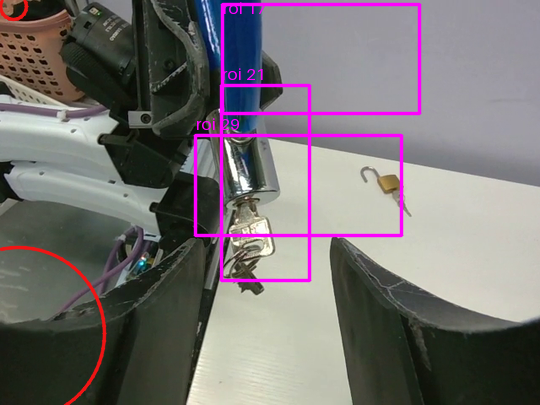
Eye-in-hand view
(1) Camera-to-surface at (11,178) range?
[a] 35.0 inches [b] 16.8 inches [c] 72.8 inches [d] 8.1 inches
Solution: [b] 16.8 inches
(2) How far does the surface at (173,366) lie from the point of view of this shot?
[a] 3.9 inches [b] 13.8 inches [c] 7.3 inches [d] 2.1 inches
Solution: [a] 3.9 inches
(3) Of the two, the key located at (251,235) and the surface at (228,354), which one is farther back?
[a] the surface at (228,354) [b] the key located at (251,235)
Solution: [a] the surface at (228,354)
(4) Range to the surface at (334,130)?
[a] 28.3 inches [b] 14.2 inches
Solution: [a] 28.3 inches
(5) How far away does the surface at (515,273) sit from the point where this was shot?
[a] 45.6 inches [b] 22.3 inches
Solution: [b] 22.3 inches
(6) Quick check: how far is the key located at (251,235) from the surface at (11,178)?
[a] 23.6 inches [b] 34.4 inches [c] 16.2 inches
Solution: [c] 16.2 inches
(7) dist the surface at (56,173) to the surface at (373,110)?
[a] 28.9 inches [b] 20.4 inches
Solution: [b] 20.4 inches
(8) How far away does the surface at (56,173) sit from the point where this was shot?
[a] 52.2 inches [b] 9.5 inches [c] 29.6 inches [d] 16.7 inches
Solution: [d] 16.7 inches
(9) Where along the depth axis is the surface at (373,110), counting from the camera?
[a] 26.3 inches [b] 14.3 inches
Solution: [a] 26.3 inches
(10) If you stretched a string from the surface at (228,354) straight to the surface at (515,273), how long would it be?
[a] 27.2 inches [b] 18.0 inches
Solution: [b] 18.0 inches
